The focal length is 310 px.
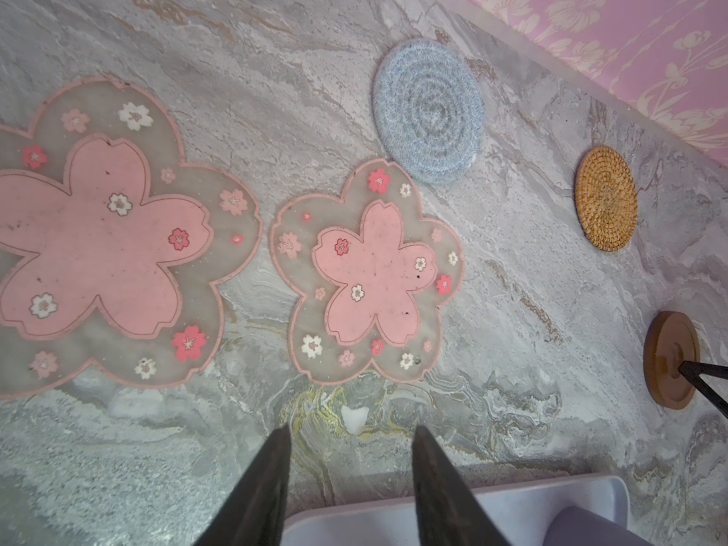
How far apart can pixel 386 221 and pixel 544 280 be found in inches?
7.08

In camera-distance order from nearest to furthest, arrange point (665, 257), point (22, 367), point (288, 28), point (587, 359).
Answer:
point (22, 367), point (288, 28), point (587, 359), point (665, 257)

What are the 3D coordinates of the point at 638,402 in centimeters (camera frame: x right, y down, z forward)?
(31.6, 14.0, 36.9)

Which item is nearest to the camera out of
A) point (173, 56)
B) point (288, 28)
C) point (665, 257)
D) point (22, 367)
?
point (22, 367)

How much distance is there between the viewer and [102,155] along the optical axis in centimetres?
15.2

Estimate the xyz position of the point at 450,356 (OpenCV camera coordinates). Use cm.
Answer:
(6.9, 6.3, 25.1)

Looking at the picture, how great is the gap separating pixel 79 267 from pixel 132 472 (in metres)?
0.10

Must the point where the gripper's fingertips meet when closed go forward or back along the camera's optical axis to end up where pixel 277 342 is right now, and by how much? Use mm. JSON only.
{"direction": "forward", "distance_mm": 97}

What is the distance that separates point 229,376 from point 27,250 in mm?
112

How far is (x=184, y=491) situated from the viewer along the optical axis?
16.8 cm

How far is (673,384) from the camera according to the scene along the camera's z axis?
1.254 feet

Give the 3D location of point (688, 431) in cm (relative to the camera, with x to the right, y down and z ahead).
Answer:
(42.2, 19.2, 42.0)

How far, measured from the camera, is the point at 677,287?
0.42 meters

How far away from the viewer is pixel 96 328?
151mm

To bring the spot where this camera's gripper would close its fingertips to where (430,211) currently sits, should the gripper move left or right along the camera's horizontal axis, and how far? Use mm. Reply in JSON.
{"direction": "right", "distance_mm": 57}

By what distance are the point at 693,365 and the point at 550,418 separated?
0.725ft

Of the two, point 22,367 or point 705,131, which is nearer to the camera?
point 22,367

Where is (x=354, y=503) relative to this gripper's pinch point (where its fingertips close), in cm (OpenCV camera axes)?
(-0.2, 9.9, 11.8)

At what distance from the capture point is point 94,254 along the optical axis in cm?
15.0

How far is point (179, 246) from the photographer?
168 mm

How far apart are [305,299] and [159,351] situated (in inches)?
3.37

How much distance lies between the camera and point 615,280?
356 mm

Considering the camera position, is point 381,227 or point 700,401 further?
point 700,401

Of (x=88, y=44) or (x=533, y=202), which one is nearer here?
(x=88, y=44)

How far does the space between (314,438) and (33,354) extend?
154mm

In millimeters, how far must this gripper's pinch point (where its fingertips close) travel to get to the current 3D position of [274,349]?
109

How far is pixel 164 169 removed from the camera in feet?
0.54
